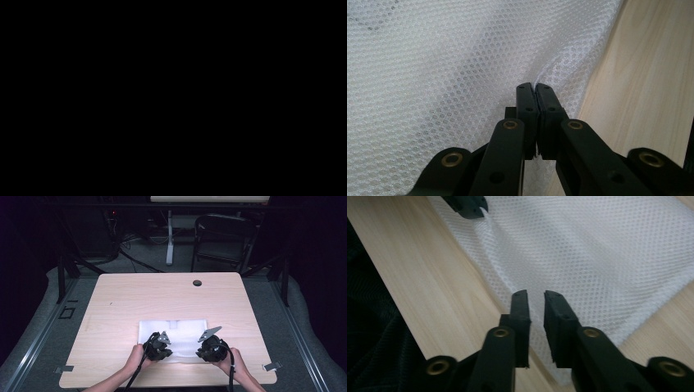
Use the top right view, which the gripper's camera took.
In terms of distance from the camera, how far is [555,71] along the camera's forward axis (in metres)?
0.104

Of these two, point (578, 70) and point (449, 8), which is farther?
point (449, 8)

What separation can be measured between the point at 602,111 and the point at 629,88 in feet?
0.096

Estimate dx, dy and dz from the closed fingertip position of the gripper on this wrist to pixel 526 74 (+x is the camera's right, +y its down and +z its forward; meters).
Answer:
(-0.007, -0.018, 0.003)

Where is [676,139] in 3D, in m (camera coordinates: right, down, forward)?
(0.112, 0.030, 0.127)

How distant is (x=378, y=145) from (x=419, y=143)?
34 mm

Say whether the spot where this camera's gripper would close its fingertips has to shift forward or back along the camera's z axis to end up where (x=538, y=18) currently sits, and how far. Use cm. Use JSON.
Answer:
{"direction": "forward", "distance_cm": 2.0}

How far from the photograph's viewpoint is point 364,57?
0.397ft

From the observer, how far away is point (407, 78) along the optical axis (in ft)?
0.395

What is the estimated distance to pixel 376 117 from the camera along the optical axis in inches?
4.43

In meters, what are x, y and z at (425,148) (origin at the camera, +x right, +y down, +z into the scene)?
(-0.053, 0.028, 0.097)

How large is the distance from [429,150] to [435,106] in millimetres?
32

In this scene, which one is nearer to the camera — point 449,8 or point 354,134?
point 354,134

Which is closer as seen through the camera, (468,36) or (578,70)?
(578,70)

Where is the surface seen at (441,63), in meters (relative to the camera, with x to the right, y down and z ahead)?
(-0.056, -0.025, 0.125)

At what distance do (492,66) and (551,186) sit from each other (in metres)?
0.080

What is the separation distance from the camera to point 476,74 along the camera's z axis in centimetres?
11.3

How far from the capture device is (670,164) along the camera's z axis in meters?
0.056

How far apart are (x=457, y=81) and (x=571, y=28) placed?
0.280 ft

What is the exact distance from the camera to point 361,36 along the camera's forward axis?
0.124 metres

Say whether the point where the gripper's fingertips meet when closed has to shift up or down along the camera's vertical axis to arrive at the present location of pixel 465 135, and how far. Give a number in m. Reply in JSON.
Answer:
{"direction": "down", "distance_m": 0.019}

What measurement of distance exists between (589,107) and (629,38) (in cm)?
7.1

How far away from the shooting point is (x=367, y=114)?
0.368 feet

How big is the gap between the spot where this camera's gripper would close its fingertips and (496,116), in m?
0.026

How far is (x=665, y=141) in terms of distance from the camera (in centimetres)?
12.6
